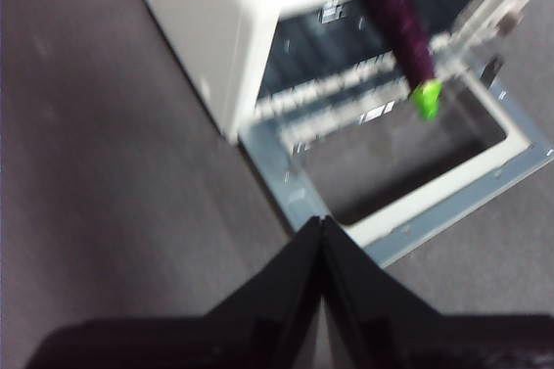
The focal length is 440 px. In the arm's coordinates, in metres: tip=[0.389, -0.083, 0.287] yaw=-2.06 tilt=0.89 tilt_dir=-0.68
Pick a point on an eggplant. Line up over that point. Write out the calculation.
Eggplant: at (410, 33)
Where the gripper would land: (244, 343)
Gap right in the picture ≈ 0.117 m
Gap up in the picture ≈ 0.240 m
Picture right, in the arm's axes = (cos(yaw), sin(yaw)) = (cos(-2.06), sin(-2.06)) = (-0.470, -0.883)
Picture up, in the arm's axes = (-sin(yaw), cos(yaw)) = (0.883, -0.470)
Move = gap right × picture right + gap up × picture up = 0.117 × (-0.470, -0.883) + 0.240 × (0.883, -0.470) = (0.157, -0.216) m
Goal = tip + move = (0.389, -0.083) + (0.157, -0.216) = (0.546, -0.299) m
Length of the move = √(0.157² + (-0.216)²) = 0.267 m
Already lined up (within 0.02 m)? 0.267 ≥ 0.02, so no
